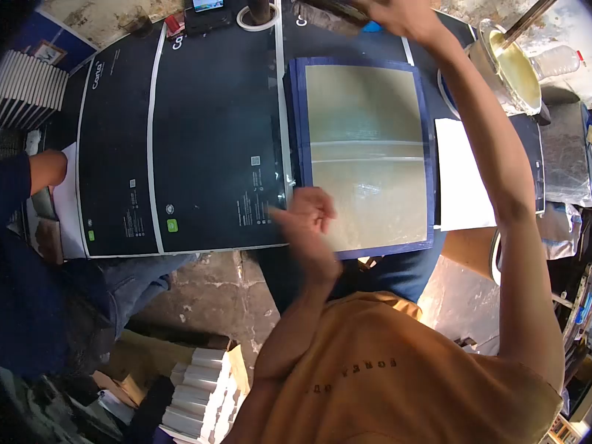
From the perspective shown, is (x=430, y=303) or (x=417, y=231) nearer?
(x=417, y=231)

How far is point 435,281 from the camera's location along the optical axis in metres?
1.360

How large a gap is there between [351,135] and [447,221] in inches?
11.58

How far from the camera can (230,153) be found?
393 millimetres

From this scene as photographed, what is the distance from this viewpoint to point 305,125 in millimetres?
306

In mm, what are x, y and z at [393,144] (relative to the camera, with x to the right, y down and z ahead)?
(145, -117, 305)

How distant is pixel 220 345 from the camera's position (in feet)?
4.621

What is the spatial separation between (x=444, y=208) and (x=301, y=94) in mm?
362

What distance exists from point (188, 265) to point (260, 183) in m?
1.129

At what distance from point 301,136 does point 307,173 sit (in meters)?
0.055

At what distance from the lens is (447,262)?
1.332 meters

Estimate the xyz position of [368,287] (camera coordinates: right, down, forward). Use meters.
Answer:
(0.178, 0.162, 0.523)

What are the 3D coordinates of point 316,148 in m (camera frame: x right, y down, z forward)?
(0.028, -0.105, 0.310)

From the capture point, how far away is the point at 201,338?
140.1 centimetres

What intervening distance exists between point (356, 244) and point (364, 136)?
0.521 feet

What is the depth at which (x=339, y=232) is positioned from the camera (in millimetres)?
321

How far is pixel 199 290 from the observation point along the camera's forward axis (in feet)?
4.359

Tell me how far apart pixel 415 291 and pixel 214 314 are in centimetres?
128.5

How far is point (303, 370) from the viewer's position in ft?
0.906
